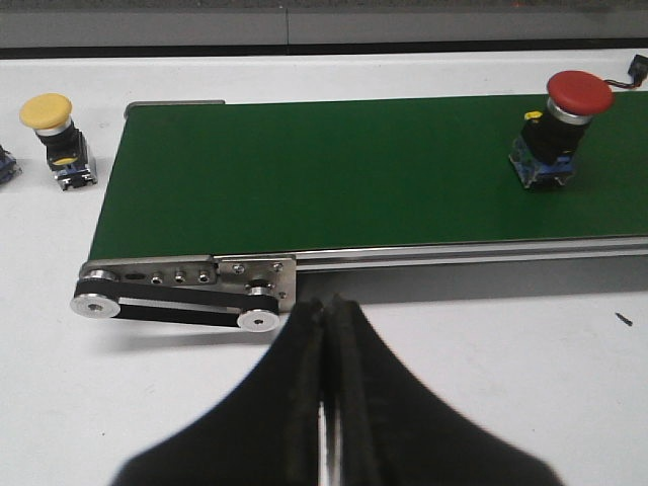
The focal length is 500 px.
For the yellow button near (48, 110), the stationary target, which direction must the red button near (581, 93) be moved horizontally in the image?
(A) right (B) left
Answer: B
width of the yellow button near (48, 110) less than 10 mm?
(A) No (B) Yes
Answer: A
